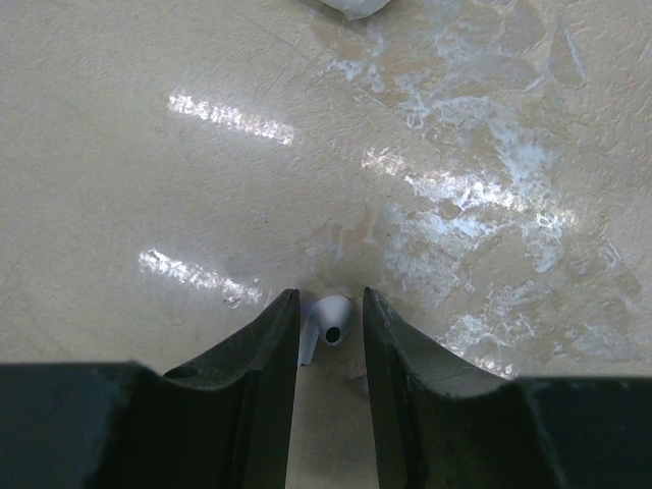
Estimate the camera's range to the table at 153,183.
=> 6.1 inches.
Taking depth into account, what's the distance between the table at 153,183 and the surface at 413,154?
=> 3.9 inches.
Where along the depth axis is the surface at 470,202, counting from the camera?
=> 5.7 inches.
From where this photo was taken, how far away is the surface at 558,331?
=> 5.8 inches.
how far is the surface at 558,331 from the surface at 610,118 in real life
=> 3.1 inches.
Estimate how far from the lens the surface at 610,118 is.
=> 5.5 inches.
